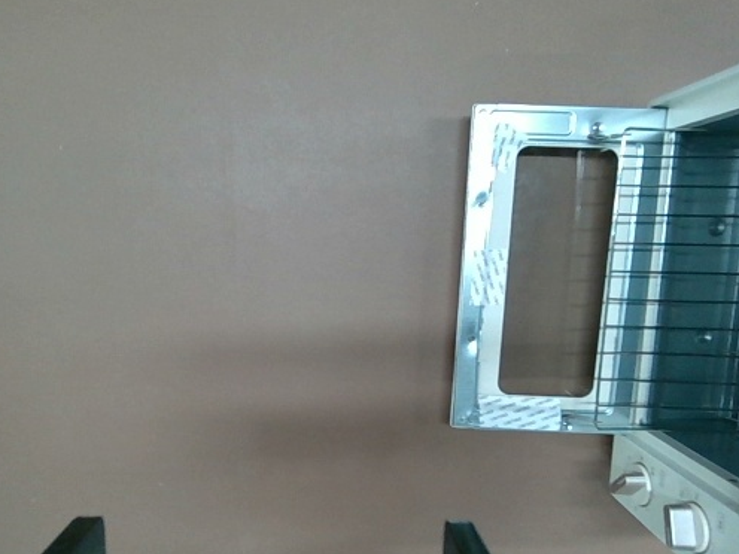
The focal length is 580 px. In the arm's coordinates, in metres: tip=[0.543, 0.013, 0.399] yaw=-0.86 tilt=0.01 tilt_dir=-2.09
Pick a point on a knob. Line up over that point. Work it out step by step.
Knob: pixel (687, 523)
Spot straight below the gripper: (311, 321)
Error right in the image ~ 0.274 m
Error up in the image ~ -0.134 m
Image right, in the arm's axes = (cos(yaw), sin(yaw)) = (cos(-0.86), sin(-0.86)) = (0.652, -0.758)
Image up, in the arm's axes = (-sin(yaw), cos(yaw)) = (0.758, 0.652)
Move = error right * image right + error up * image up = 0.274 * (0.652, -0.758) + (-0.134) * (0.758, 0.652) = (0.077, -0.295) m
Target = tip + move = (0.543, 0.013) + (0.077, -0.295) = (0.620, -0.282) m
Length of the move = sqrt(0.077**2 + (-0.295)**2) = 0.305 m
Lined up before the move (within 0.02 m)? 0.305 >= 0.02, so no
